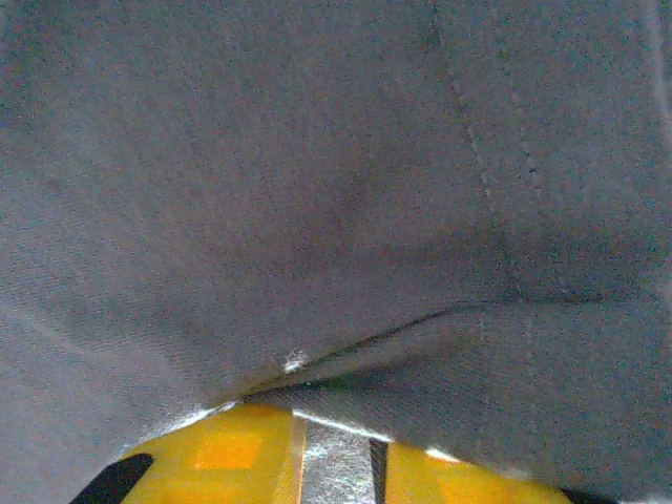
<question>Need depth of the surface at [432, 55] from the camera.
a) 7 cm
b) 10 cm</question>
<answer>a) 7 cm</answer>
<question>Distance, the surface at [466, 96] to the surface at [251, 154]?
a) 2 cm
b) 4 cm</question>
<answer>b) 4 cm</answer>
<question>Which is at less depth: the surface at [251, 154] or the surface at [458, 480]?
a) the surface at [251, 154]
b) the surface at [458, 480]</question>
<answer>b) the surface at [458, 480]</answer>
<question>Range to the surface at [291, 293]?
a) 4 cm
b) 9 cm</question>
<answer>b) 9 cm</answer>
